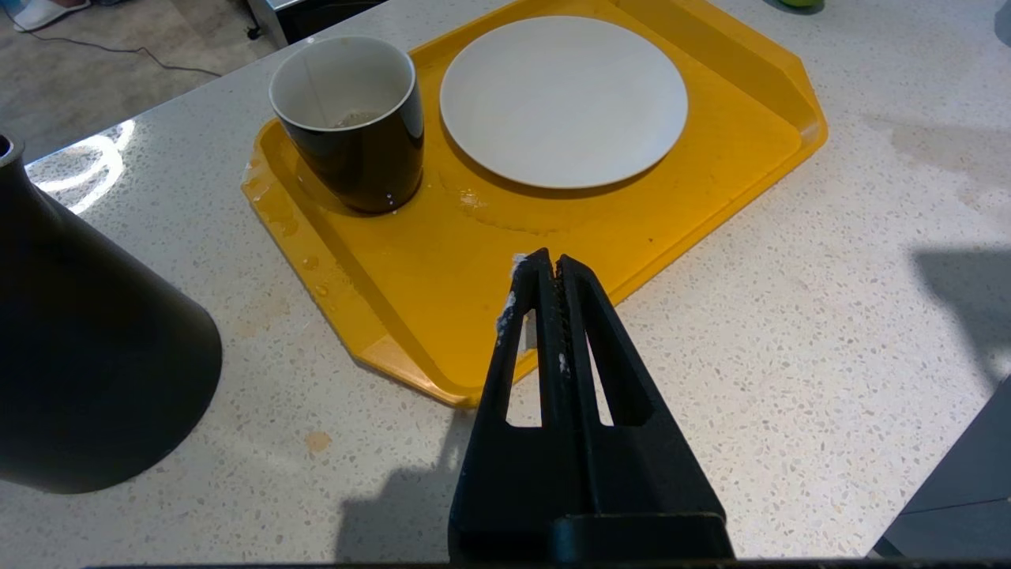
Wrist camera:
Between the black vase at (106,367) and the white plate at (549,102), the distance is 0.367m.
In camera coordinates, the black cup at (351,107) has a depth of 0.382m.
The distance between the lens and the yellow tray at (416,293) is 0.363m.
